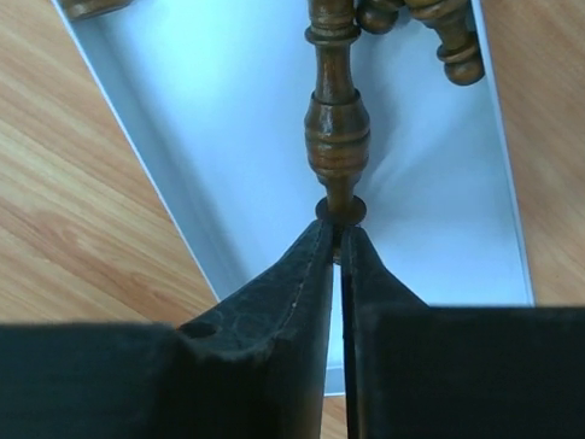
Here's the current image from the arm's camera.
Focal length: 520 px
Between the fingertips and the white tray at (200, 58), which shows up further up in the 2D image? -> The white tray at (200, 58)
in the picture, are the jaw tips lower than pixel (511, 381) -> No
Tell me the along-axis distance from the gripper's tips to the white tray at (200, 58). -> 3.3 cm
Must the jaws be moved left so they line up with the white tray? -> Yes
